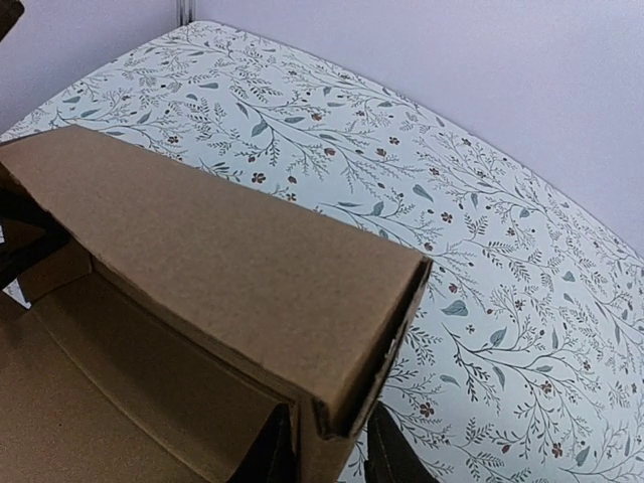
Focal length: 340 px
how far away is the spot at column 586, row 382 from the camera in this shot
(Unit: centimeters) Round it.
Estimated at 32 cm.
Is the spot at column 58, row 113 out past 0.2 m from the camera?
yep
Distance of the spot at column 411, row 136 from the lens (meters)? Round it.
The spot at column 411, row 136 sits about 0.50 m away.
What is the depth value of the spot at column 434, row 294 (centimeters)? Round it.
Roughly 35 cm.
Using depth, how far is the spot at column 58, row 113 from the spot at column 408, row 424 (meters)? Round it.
Looks like 0.60 m.
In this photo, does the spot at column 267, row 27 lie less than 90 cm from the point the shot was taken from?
yep
